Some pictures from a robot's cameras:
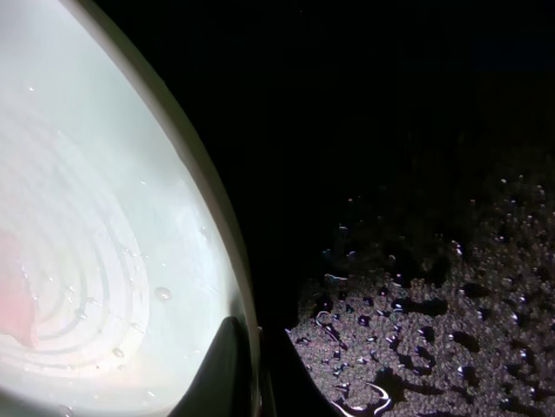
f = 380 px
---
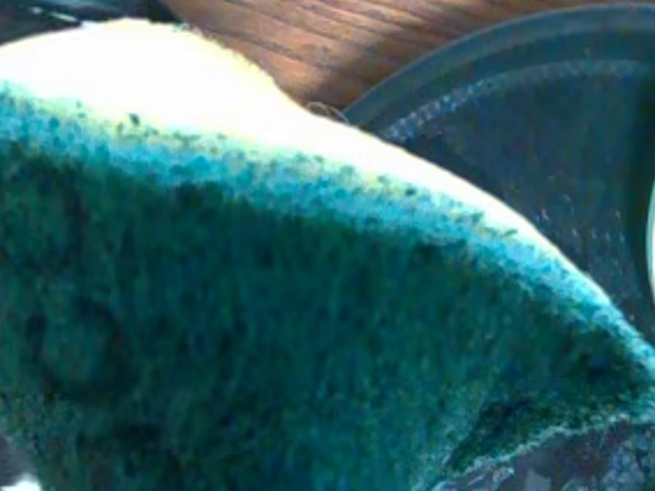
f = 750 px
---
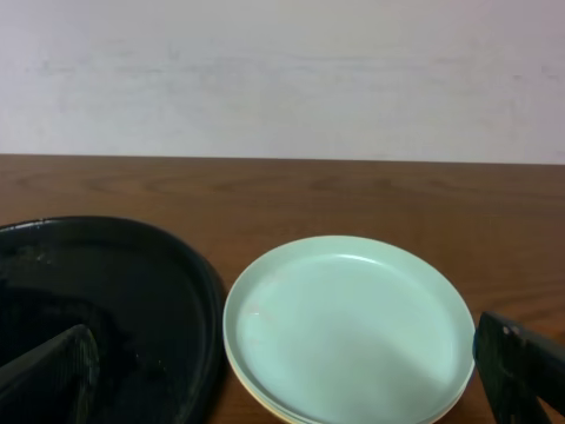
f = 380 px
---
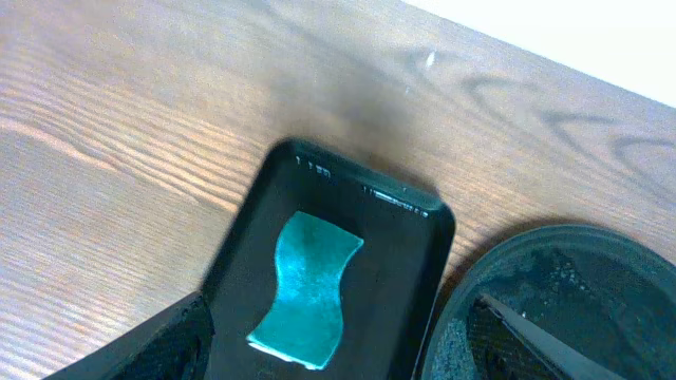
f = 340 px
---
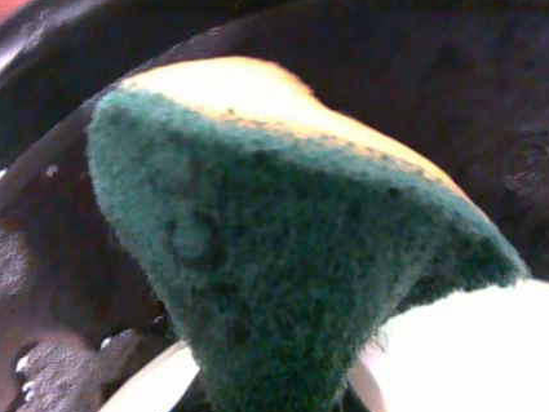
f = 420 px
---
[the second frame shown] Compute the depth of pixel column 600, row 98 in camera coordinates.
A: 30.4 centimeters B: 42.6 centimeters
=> A
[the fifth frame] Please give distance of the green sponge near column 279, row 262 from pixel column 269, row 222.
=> 0.6 centimeters
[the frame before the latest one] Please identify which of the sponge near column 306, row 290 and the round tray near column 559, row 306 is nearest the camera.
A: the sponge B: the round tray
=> A
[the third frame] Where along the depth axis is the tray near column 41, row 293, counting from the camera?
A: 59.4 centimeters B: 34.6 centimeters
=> B
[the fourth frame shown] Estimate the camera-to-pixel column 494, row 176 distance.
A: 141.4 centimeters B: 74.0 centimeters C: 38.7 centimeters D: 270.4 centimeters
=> C
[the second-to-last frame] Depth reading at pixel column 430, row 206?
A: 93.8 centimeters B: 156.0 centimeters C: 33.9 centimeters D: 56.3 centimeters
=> C
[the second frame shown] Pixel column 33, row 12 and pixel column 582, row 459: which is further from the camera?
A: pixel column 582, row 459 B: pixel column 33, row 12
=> A
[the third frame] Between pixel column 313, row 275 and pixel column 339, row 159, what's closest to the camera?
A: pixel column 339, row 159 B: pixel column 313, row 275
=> B
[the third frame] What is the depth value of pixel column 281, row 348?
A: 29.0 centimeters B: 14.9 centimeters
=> A
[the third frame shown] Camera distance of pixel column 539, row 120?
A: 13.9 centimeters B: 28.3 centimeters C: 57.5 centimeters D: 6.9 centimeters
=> C
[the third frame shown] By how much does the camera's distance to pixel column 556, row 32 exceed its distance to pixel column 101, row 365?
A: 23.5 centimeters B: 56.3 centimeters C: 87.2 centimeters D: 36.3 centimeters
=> A
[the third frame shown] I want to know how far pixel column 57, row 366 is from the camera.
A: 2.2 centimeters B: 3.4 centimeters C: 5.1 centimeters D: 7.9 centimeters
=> D
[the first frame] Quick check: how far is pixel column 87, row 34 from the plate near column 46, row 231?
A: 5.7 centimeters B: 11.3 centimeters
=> A
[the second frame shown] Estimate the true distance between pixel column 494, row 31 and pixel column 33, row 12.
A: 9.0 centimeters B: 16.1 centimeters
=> B
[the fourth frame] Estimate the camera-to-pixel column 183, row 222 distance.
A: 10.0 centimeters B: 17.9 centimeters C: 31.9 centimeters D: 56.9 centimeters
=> C
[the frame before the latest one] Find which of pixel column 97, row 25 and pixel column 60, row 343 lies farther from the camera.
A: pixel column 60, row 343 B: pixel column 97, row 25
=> B
